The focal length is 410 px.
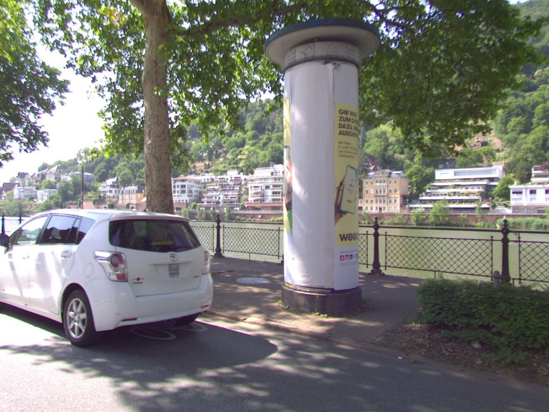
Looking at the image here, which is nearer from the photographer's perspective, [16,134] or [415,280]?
[415,280]

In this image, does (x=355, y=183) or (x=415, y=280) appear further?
(x=415, y=280)

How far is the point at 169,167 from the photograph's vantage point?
9394 mm

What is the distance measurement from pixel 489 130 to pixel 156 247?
10.9m

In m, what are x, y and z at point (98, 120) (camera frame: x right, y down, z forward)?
(-6.10, -2.89, 13.77)

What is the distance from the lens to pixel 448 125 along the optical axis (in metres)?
11.8

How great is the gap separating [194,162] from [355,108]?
25.8 ft

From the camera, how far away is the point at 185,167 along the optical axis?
13.5 metres

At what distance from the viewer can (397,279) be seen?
31.6ft

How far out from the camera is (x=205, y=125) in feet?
47.4

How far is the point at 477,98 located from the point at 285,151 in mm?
6656

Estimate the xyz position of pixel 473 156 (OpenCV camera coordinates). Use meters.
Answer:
(5.14, -1.26, 11.49)

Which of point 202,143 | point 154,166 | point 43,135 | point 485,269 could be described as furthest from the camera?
point 43,135

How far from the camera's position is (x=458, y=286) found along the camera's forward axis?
29.0 ft

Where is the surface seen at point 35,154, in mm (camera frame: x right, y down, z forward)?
(-19070, -3960, 30996)

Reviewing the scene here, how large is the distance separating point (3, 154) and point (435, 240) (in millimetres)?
34496

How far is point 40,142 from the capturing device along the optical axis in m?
29.7

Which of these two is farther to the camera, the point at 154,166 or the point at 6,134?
the point at 6,134

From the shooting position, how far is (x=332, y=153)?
639cm

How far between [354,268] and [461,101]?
23.8 ft

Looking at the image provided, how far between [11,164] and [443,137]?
1538 inches

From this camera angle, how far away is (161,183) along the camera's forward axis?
9.25 m

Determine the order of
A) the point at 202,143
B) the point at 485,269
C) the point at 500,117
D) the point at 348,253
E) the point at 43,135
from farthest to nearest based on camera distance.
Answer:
the point at 43,135 > the point at 202,143 > the point at 500,117 > the point at 485,269 > the point at 348,253
